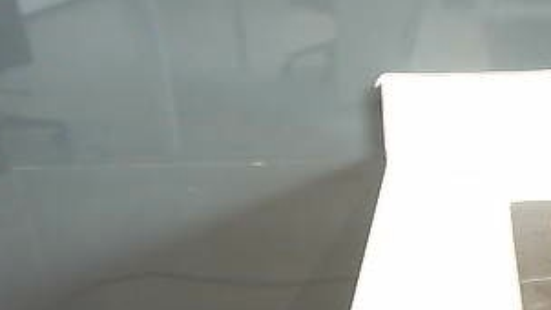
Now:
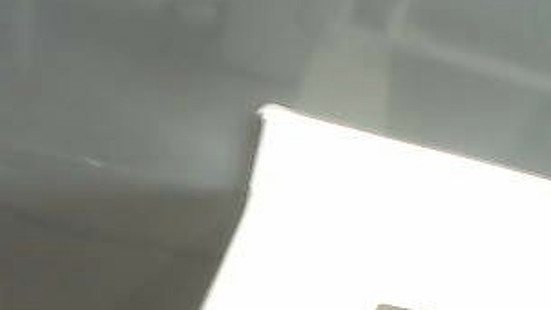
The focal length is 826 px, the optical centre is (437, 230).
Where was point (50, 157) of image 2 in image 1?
[224, 171]
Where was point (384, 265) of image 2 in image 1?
[511, 178]
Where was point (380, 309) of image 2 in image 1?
[514, 206]
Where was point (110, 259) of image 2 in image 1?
[291, 244]
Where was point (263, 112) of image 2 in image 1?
[380, 81]
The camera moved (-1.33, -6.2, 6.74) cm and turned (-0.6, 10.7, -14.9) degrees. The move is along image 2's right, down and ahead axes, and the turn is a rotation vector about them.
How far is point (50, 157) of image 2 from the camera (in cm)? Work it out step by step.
Match in image 1: (224, 171)
Lens distortion: small
With the camera's turn undone = (224, 171) rotated by (0.6, -10.7, 14.9) degrees = (76, 81)
Shift in y = 81 − 157 = -76 px
Pixels from centre = 81 − 230 = -149 px
Depth = (focal length × move down − pixels from centre × move ahead) / shift = (826 × (-6.2) − (-149) × 6.74) / (-76) = (-5121.2 − (-1004.26)) / (-76) = -4116.94 / (-76) = 54.2 cm
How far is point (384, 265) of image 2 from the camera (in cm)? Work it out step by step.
Match in image 1: (511, 178)
Lens distortion: small
With the camera's turn undone = (511, 178) rotated by (0.6, -10.7, 14.9) degrees = (370, 170)
Shift in y = 170 − 265 = -95 px
Pixels from centre = 170 − 230 = -60 px
Depth = (focal length × move down − pixels from centre × move ahead) / shift = (826 × (-6.2) − (-60) × 6.74) / (-95) = (-5121.2 − (-404.4)) / (-95) = -4716.8 / (-95) = 49.7 cm
